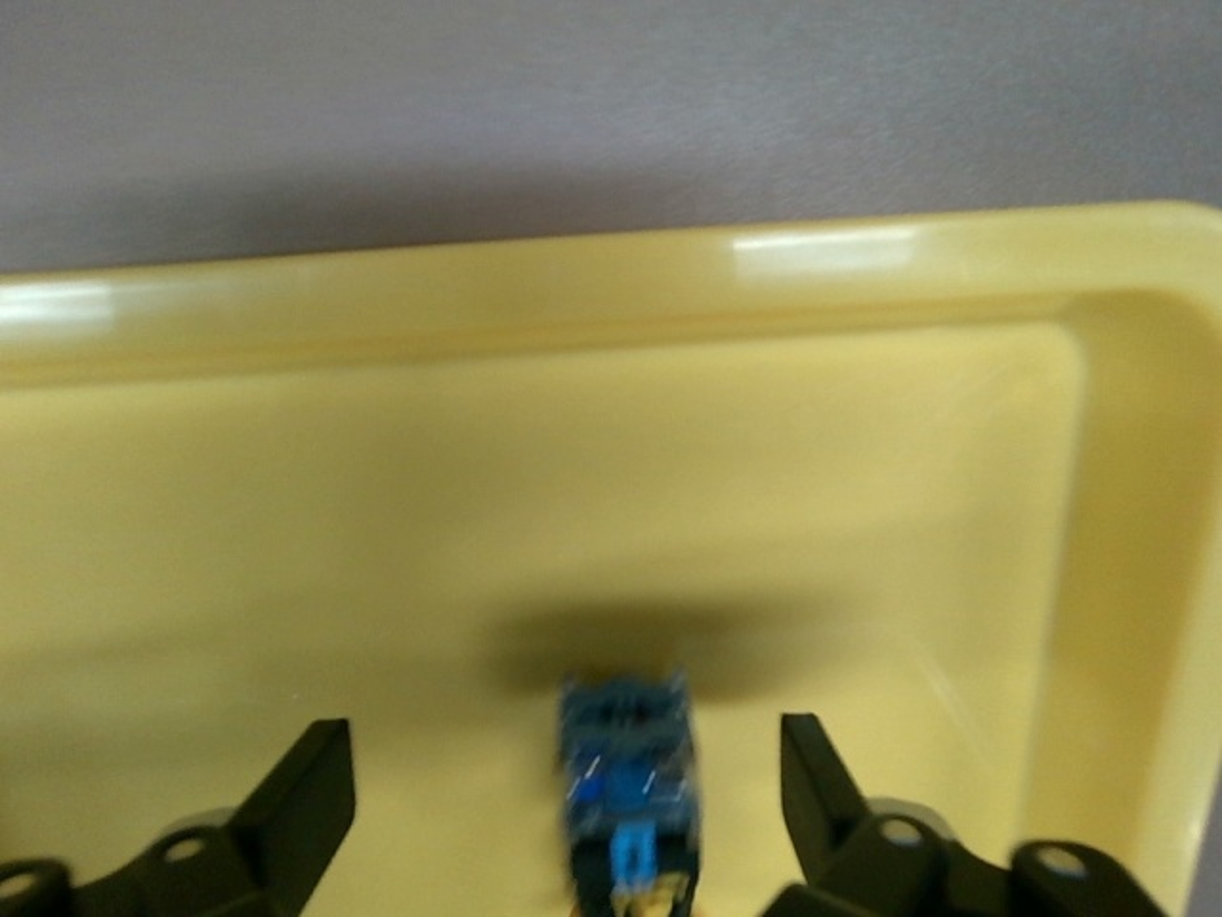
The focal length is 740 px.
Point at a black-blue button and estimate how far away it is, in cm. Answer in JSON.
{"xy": [625, 774], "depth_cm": 15.3}
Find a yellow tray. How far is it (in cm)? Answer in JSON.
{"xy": [575, 480], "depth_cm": 16.4}
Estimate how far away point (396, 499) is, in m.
0.165
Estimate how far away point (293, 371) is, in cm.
15.3
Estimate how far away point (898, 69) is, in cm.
13.7
